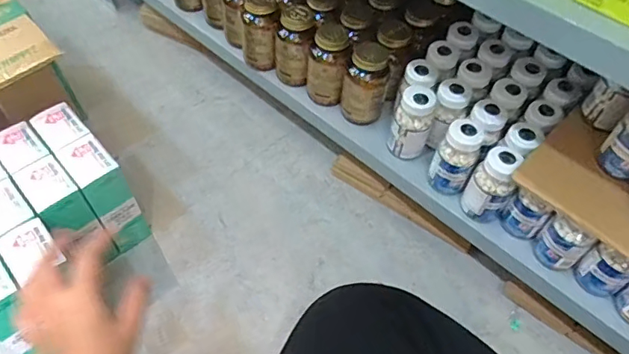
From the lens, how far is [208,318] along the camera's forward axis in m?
0.668

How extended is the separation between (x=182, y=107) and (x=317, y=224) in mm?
343

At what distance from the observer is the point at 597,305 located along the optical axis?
0.559 m

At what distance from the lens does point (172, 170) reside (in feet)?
2.624

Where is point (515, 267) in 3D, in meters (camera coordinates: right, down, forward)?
(0.247, 0.111, 0.602)

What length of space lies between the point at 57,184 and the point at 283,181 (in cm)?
33.4

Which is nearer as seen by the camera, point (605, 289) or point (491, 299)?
point (605, 289)

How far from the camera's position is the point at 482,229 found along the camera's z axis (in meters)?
0.615

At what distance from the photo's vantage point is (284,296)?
27.12 inches

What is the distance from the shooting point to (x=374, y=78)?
656 mm

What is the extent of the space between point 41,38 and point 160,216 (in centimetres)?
29.3

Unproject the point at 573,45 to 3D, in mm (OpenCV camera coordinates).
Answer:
(201, -102, 381)

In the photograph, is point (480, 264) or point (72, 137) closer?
point (72, 137)

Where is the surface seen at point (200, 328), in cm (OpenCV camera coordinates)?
(-15.3, 20.4, 65.9)

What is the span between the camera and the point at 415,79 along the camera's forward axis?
25.06 inches

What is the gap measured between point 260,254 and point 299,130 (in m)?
0.239

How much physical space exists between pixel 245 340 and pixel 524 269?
1.204 feet

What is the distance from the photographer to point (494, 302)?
2.248 ft

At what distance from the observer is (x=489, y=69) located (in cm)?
63.7

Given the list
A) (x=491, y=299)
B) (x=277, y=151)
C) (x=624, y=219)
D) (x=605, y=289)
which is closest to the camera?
(x=624, y=219)

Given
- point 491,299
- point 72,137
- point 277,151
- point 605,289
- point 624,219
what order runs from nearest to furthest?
point 624,219
point 605,289
point 72,137
point 491,299
point 277,151

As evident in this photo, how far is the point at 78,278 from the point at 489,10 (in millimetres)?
422

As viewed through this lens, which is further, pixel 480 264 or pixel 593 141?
pixel 480 264
